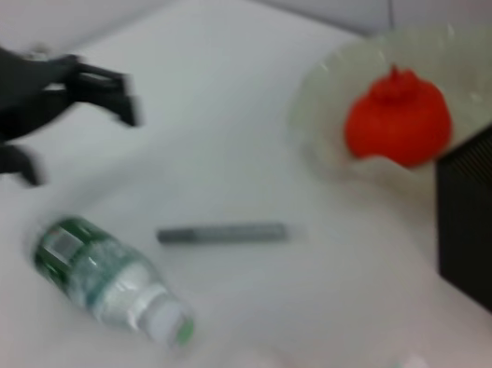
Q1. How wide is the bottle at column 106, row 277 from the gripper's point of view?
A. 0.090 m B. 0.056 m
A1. B

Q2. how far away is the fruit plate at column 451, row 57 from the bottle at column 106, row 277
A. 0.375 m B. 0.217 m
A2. A

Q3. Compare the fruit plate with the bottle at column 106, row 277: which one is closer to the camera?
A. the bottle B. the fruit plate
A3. A

